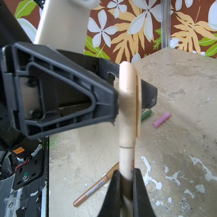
Input: Between point (63, 166) and point (183, 65), which is at greater depth?
Output: point (183, 65)
Input: If I'm looking through this camera, how far away is the table located at (213, 112), in cm? Just the number.
Output: 29.3
Input: Can you tell me which is farther away, point (191, 8) or point (162, 11)?
Output: point (162, 11)
Input: At what distance from the camera does point (58, 199) appear, in cm? Just the number.
Output: 28.3
Input: If you measured straight from the table located at (213, 112) to point (111, 174) with a ruler, what would you get, in cm? Just the number.
Output: 30.3
Input: Find the depth of point (131, 172). (Unit: cm) Just the number.
Output: 8.6
Input: What's the range from the camera to point (111, 174), in cm? Just the number.
Output: 26.9
